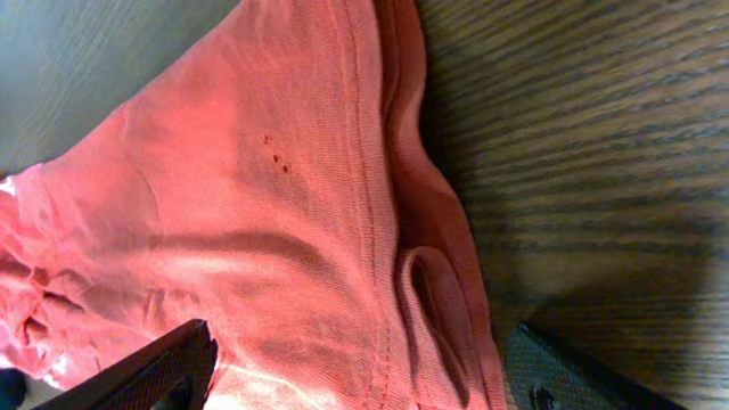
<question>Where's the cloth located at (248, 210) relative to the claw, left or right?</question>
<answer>Left.</answer>
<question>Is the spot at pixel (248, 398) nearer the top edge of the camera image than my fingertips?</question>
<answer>No.</answer>
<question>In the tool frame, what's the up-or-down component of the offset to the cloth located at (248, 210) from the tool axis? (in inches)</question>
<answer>Up by 0.2 in.</answer>
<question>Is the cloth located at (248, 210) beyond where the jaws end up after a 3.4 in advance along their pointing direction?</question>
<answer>No.</answer>
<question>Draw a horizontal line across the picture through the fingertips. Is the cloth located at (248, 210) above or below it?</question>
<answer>Above.</answer>
